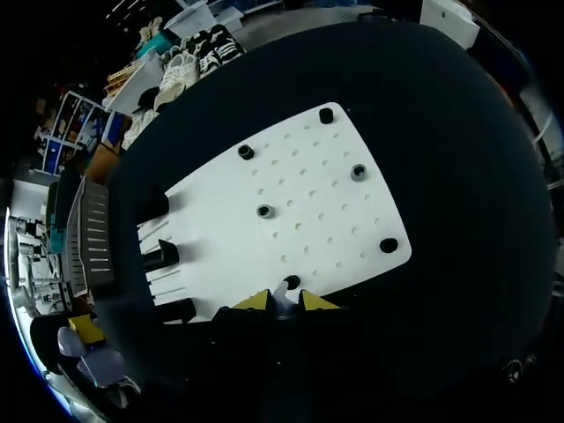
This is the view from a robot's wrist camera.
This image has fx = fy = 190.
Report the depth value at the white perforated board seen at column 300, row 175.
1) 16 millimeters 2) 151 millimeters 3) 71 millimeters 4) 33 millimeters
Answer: 2
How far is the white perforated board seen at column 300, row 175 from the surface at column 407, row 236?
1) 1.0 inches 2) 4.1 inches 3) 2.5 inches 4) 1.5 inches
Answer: 2
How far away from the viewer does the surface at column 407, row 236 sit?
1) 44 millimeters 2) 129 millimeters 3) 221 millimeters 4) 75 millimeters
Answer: 2
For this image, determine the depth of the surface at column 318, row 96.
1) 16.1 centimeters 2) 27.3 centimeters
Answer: 1
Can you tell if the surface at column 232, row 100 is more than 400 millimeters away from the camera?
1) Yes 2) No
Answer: 2
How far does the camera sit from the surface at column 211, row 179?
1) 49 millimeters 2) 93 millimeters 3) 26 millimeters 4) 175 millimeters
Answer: 4
